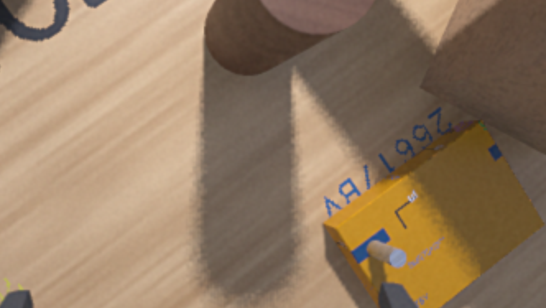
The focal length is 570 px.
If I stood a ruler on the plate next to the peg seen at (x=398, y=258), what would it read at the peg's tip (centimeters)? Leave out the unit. 2
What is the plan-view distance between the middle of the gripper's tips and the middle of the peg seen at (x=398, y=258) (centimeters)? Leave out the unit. 7
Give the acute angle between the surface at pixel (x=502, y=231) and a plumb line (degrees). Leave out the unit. 90
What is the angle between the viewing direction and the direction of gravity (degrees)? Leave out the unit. 14
